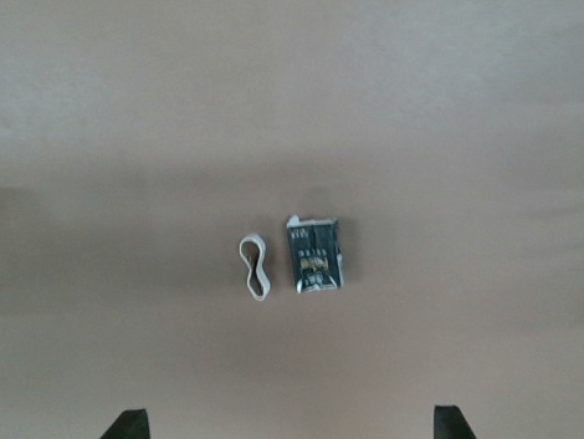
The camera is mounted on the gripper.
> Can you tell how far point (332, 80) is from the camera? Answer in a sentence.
I'd estimate 0.484 metres.
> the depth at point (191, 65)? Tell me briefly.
Around 0.503 metres.
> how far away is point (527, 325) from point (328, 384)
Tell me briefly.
roughly 0.237 metres
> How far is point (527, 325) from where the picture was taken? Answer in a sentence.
It's about 0.510 metres away.
